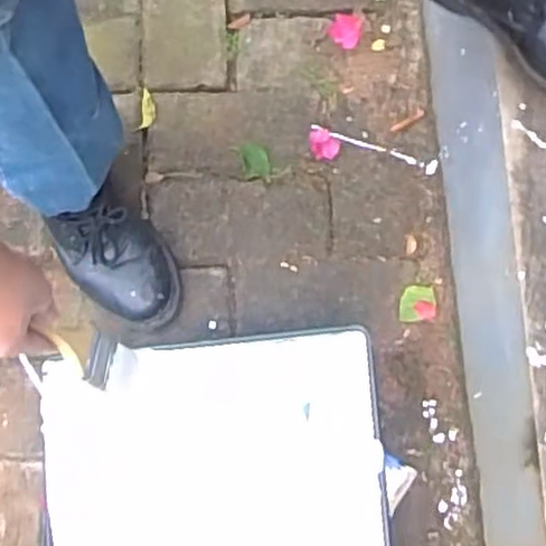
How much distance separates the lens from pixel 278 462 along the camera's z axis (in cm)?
81.9

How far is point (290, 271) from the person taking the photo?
2.962 feet

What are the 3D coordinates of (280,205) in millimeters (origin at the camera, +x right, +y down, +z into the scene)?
(8, -79, 924)

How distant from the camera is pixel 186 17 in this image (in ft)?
3.258

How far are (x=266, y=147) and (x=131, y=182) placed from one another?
16.7cm

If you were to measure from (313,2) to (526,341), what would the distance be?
1.742 feet

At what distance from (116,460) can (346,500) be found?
9.49 inches

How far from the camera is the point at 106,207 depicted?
0.820 m

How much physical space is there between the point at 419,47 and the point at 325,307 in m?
0.353

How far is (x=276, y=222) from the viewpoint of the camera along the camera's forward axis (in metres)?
0.918

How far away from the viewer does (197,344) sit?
2.812 feet

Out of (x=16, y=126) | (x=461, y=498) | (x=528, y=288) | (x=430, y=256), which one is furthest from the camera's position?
(x=430, y=256)

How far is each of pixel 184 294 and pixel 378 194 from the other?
26.0cm

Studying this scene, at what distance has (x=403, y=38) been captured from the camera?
100.0 cm

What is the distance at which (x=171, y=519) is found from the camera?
803 millimetres

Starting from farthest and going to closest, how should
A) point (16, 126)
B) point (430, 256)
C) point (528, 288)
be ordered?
point (430, 256) → point (528, 288) → point (16, 126)

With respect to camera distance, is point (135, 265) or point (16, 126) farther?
point (135, 265)

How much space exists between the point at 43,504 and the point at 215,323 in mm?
268

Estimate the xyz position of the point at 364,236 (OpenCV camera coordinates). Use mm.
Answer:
(105, -42, 923)

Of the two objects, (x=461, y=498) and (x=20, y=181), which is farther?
(x=461, y=498)

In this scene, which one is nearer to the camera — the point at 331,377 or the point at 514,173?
the point at 514,173

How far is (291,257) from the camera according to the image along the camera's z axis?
909 mm

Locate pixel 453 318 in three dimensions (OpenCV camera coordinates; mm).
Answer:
(198, 50, 875)
